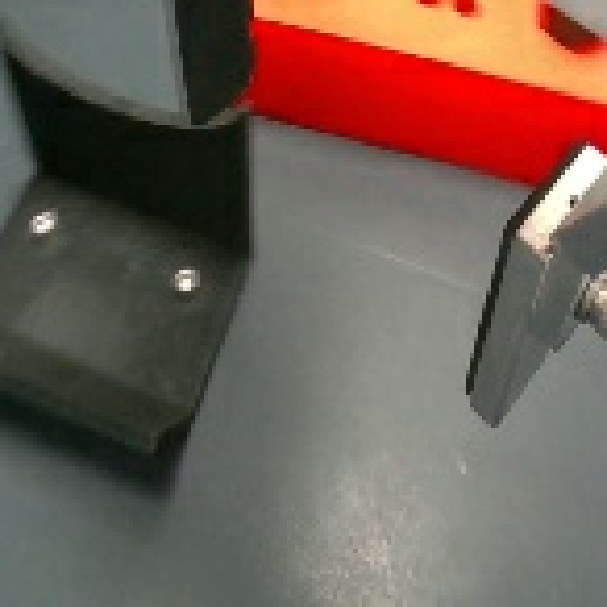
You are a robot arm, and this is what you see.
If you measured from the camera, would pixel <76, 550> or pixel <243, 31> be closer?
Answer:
Pixel <243, 31>
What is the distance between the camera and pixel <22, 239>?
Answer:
31.9cm
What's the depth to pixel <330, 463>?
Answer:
28.0cm
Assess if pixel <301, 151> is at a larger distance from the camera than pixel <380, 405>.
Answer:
Yes
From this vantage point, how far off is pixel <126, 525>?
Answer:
26.4cm
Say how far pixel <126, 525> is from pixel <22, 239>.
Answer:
12.5cm
